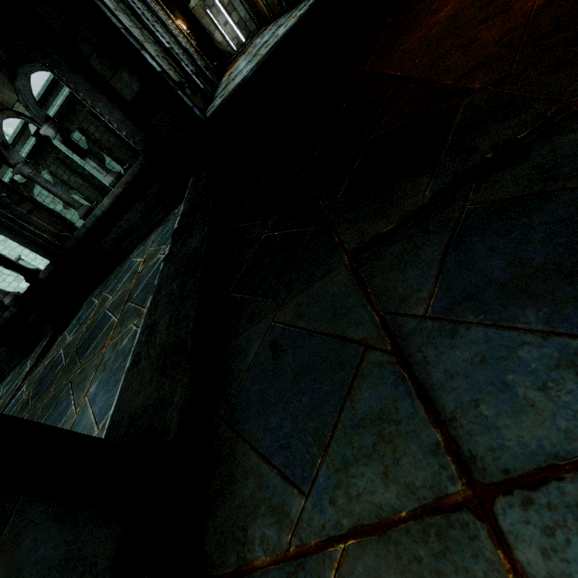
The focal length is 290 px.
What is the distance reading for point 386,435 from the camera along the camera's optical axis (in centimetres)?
82

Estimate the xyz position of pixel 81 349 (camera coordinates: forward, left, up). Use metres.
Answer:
(4.12, 2.95, -0.87)

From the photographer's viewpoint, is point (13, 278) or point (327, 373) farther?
point (13, 278)

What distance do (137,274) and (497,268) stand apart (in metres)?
4.71

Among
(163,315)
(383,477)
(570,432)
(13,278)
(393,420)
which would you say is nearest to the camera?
(570,432)

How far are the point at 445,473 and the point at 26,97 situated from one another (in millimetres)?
6771

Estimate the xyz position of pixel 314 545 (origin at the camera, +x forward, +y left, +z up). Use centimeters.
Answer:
(80, -7, -71)

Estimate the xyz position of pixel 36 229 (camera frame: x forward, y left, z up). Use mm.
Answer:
(5652, 4937, 1157)

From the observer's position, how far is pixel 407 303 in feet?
3.53

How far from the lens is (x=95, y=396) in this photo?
275cm

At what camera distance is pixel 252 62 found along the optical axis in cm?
618

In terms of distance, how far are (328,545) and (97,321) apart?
15.8 feet

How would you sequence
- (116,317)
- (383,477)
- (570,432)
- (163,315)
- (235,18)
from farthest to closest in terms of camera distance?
(235,18) → (116,317) → (163,315) → (383,477) → (570,432)

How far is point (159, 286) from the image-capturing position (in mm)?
2754

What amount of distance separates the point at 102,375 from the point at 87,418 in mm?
479

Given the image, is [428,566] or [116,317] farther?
[116,317]

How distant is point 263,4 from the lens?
11383mm

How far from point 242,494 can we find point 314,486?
0.31m

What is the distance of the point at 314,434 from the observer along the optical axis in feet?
3.17

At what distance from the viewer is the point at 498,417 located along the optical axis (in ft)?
2.38

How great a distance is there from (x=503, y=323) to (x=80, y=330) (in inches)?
232

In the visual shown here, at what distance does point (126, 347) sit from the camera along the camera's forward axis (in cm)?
295

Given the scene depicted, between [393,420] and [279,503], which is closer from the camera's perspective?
[393,420]
